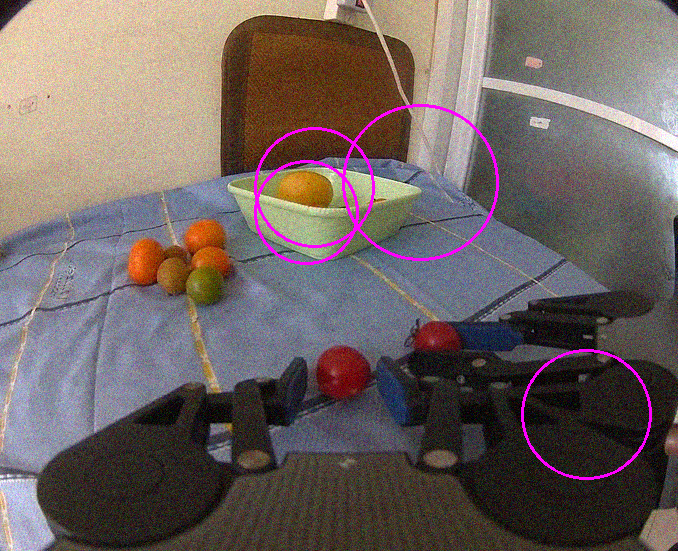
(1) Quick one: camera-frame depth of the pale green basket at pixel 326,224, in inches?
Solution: 10.1 inches
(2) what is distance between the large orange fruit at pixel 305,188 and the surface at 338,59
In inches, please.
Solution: 11.7 inches
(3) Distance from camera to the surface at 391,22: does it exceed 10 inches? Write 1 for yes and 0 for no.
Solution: 1
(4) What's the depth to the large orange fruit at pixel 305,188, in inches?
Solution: 13.0 inches
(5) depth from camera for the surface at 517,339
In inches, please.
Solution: 6.6 inches
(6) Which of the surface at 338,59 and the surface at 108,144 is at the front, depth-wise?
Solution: The surface at 108,144
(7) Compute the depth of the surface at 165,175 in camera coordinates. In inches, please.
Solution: 16.1 inches
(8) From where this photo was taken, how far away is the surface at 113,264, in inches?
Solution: 9.9 inches
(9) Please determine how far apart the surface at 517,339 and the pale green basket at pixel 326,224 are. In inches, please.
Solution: 6.7 inches
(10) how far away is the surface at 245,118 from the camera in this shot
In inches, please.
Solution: 16.3 inches
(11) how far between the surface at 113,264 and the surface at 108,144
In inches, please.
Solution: 9.3 inches
